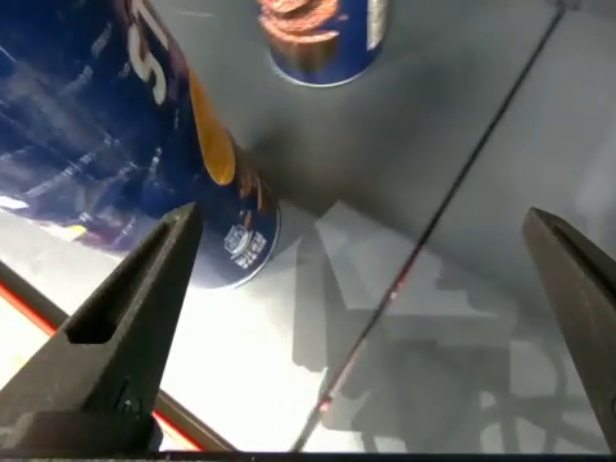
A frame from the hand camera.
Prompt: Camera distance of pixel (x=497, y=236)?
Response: 20.3 cm

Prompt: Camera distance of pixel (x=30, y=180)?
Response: 10.1 cm

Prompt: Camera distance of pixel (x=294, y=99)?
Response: 24.9 cm

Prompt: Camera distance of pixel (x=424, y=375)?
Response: 18.6 cm

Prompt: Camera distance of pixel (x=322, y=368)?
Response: 19.3 cm

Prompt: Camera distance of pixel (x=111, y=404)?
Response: 7.3 cm

